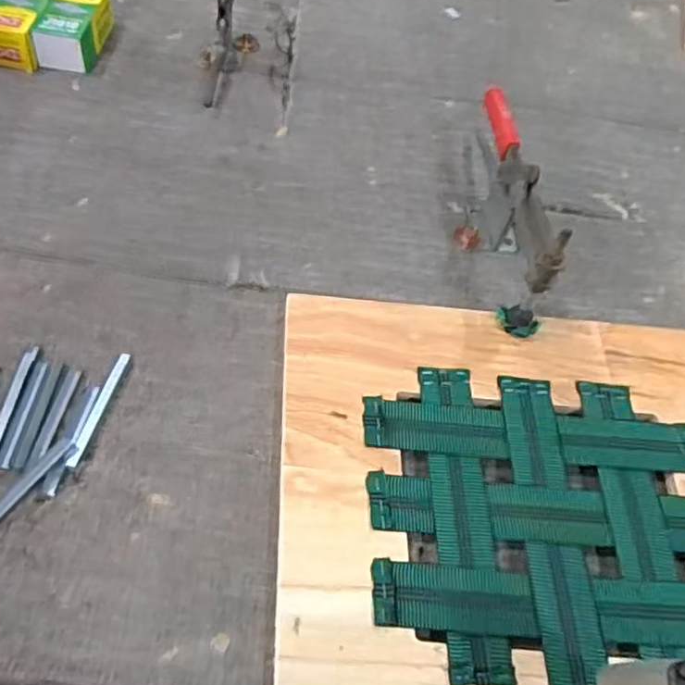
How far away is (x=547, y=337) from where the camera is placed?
637mm

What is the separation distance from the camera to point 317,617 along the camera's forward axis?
0.460 meters

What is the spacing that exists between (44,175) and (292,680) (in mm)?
567

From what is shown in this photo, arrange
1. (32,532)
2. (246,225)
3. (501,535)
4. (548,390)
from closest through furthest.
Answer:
(32,532) → (501,535) → (548,390) → (246,225)

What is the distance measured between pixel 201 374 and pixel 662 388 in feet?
1.385

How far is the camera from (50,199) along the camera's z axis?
2.184 feet

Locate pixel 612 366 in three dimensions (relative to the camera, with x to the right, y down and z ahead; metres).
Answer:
(0.249, 0.022, 0.629)

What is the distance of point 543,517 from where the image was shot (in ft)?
1.768

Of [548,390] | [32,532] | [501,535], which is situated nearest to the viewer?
[32,532]

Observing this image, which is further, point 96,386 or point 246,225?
point 246,225

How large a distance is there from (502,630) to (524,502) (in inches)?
4.12

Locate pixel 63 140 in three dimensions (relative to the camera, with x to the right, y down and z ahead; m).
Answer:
(-0.324, -0.234, 0.715)

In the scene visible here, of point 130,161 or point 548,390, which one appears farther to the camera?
point 130,161

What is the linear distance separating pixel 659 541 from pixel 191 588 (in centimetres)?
37.1

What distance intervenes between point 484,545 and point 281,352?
23.7 centimetres

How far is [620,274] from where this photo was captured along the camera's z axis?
2.341ft

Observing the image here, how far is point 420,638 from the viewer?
1.544ft

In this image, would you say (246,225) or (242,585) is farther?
(246,225)

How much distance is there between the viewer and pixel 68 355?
0.558m

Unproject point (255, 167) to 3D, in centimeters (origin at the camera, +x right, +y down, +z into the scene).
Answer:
(-10.2, -20.1, 72.9)

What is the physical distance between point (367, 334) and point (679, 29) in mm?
784

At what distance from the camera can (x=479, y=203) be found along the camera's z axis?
0.748m

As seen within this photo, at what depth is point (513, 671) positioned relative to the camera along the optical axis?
0.464 metres
